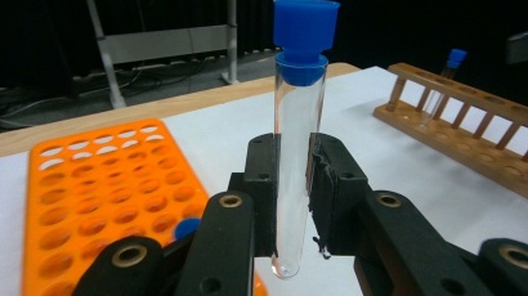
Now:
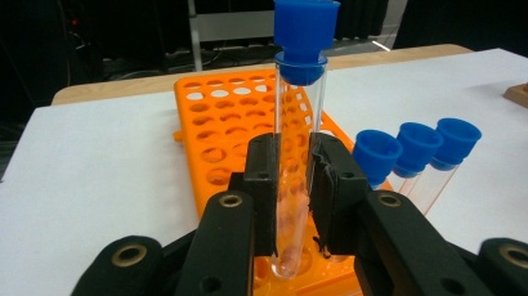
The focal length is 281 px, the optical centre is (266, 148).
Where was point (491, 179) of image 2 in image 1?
hidden
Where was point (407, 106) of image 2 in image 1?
hidden
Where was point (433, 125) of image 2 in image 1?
hidden
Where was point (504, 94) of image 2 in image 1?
[373, 113]
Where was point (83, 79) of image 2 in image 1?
out of view
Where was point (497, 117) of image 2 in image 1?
[366, 137]
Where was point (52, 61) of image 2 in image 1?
out of view
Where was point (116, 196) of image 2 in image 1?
out of view
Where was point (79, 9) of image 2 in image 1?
out of view
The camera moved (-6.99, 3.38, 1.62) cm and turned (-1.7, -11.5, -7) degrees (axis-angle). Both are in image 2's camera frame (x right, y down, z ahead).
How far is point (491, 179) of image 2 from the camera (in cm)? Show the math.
In image 1: hidden, so can't triangulate
Estimated depth ~ 26.4 cm
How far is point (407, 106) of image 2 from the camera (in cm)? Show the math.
In image 1: hidden, so can't triangulate
Estimated depth ~ 36.7 cm
